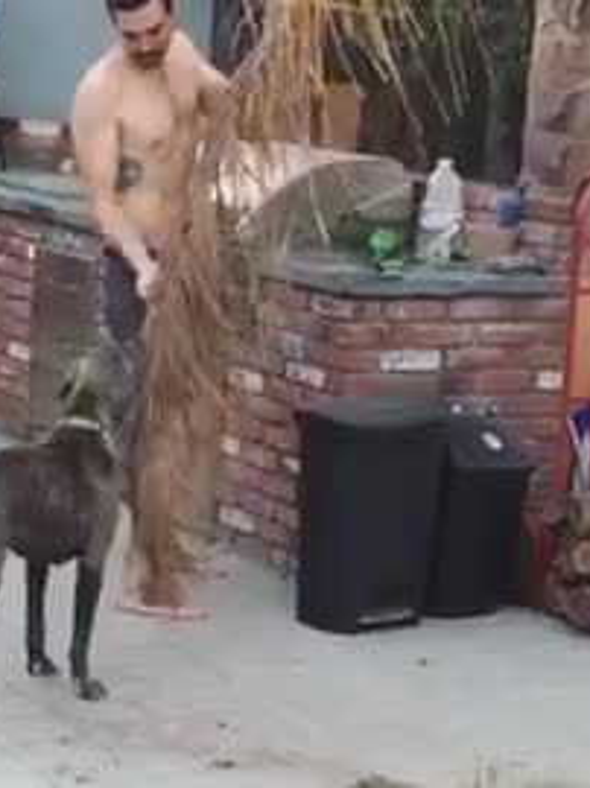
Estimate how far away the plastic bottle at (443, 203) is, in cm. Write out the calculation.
Endpoints: (449, 157), (435, 263)
Actual size ≈ 33.7 cm
Apparent size = sqrt((449 - 435)^2 + (263 - 157)^2) = 107 px
Focal length ≈ 2580 px
Distance = focal length * actual size / apparent size = 2580 * 33.7 / 107 = 812.6 cm
